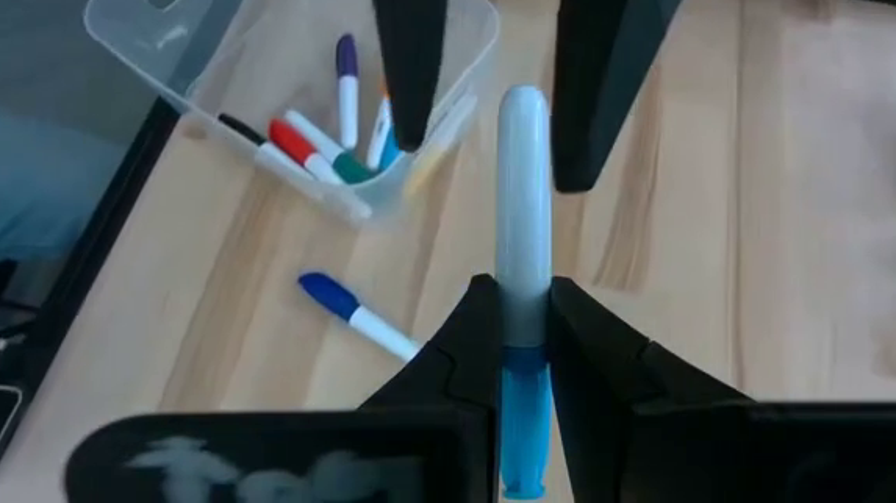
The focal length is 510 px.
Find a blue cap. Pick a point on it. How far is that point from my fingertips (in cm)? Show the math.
Where the fingertips would meet: pixel (533, 306), depth ≈ 10.9 cm
Blue cap: pixel (321, 286), depth ≈ 28.9 cm
Forward = object depth - fingertip depth = 28.9 - 10.9 = 18.0 cm
Right of the fingertips ≈ -10.3 cm
Down from the fingertips ≈ 2.0 cm
Distance = √(forward² + right² + down²) = √(18.0² + (-10.3)² + 2.0²) = 20.8 cm
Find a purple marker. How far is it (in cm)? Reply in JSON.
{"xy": [346, 44], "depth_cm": 35.1}
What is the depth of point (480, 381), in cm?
6.4
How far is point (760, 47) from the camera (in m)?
0.381
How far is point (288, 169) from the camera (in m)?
0.309
